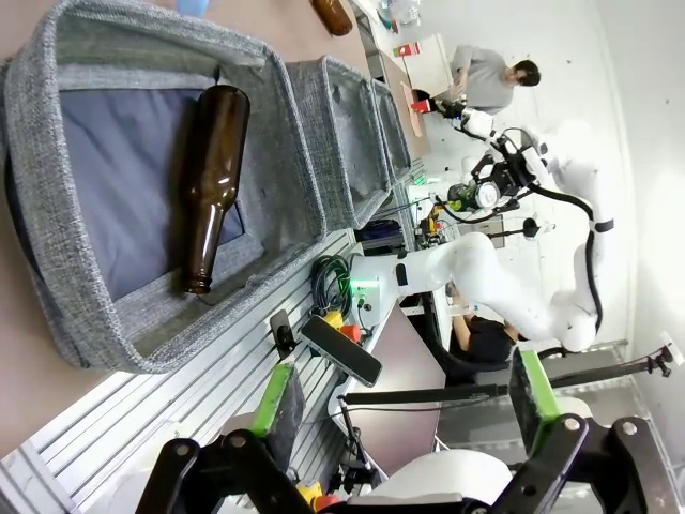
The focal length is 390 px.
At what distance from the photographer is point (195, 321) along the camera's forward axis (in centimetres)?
26.6

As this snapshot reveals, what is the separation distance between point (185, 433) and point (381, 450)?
521 mm

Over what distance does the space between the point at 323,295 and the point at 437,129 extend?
8.843ft

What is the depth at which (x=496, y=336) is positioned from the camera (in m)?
2.46

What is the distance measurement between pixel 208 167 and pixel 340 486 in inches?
29.53

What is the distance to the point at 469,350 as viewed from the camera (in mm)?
2501

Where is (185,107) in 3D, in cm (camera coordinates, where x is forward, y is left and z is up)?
(33.6, 15.3, 15.1)

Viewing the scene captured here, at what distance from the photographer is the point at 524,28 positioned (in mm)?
2780

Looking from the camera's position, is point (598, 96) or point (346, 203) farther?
point (598, 96)

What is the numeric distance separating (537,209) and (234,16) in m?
3.39

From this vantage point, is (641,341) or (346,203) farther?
(641,341)

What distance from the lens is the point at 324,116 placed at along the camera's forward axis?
42.0cm

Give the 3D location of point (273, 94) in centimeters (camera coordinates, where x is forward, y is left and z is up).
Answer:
(38.8, 7.4, 18.1)

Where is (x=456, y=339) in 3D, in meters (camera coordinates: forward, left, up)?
(2.570, -0.788, -0.533)

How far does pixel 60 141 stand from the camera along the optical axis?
14.0cm

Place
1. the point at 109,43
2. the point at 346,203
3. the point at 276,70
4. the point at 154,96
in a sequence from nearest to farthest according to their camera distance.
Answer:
1. the point at 109,43
2. the point at 154,96
3. the point at 276,70
4. the point at 346,203

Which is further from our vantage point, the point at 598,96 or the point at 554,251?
the point at 554,251

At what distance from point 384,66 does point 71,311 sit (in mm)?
1949

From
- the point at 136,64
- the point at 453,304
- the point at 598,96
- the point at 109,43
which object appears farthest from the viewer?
the point at 598,96

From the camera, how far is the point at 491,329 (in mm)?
2500

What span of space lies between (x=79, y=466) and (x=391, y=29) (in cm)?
256.1

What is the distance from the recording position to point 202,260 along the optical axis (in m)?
0.30

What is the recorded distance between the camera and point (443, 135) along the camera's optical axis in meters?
3.12
